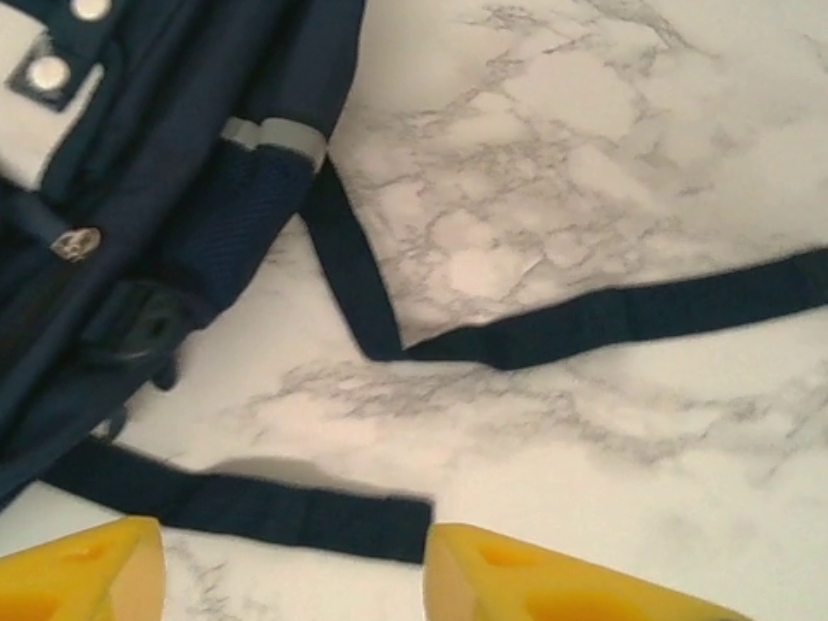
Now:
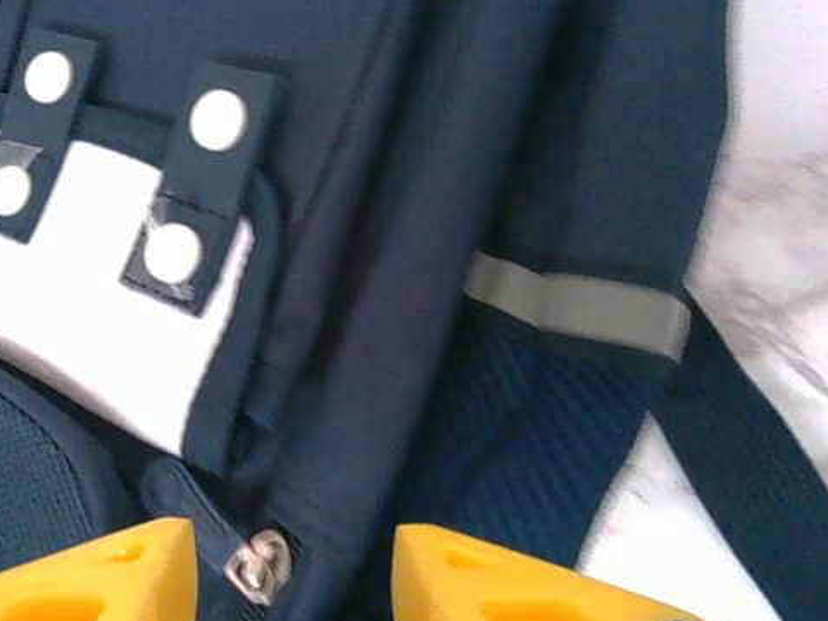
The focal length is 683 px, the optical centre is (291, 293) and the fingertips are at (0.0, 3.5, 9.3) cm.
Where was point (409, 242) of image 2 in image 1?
[195, 96]
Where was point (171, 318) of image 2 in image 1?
[40, 110]
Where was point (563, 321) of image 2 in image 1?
[268, 145]
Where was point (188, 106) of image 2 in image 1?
out of view
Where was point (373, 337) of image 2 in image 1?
[167, 140]
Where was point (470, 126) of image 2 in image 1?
[236, 42]
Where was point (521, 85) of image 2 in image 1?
[265, 28]
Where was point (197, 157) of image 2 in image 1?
[72, 22]
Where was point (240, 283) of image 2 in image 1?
[92, 97]
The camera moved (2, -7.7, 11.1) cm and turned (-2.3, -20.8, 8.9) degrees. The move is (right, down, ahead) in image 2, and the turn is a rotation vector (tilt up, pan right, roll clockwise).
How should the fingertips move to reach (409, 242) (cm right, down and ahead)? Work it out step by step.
Match in image 1: (195, 96)
Lens distortion: small
Without the rotation = (195, 96) rotated by (2.3, 20.8, -8.9) degrees = (413, 62)
Disparity in y = 62 - 242 = -180 px
Pixels from centre = 62 - 293 = -231 px
Depth = (focal length × move down - pixels from centre × move ahead) / disparity = (683 × (-7.7) - (-231) × 11.1) / (-180) = (-5259.1 - (-2564.1)) / (-180) = -2695 / (-180) = 15.0 cm
Right of the camera = (x - centre x) × depth / focal length = (409 - 291) × 15.0 / 683 = 2.6 cm
Down from the camera = (y - centre y) × depth / focal length = (242 - 293) × 15.0 / 683 = -1.1 cm
Offset = (right, down, depth) - fingertips = (2.6, -1.1, 15.0) - (0.0, 3.5, 9.3) = (2.6, -4.6, 5.7) cm
Between the fingers? no
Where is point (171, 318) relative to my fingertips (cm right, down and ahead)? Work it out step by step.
Match in image 1: (40, 110)
Lens distortion: small
Without the rotation = (40, 110) rotated by (2.3, 20.8, -8.9) degrees = (271, 114)
Disparity in y = 114 - 318 = -204 px
Pixels from centre = 114 - 293 = -179 px
Depth = (focal length × move down - pixels from centre × move ahead) / disparity = (683 × (-7.7) - (-179) × 11.1) / (-204) = (-5259.1 - (-1986.9)) / (-204) = -3272.2 / (-204) = 16.0 cm
Right of the camera = (x - centre x) × depth / focal length = (171 - 291) × 16.0 / 683 = -2.8 cm
Down from the camera = (y - centre y) × depth / focal length = (318 - 293) × 16.0 / 683 = 0.6 cm
Offset = (right, down, depth) - fingertips = (-2.8, 0.6, 16.0) - (0.0, 3.5, 9.3) = (-2.8, -2.9, 6.7) cm
Between the fingers? no
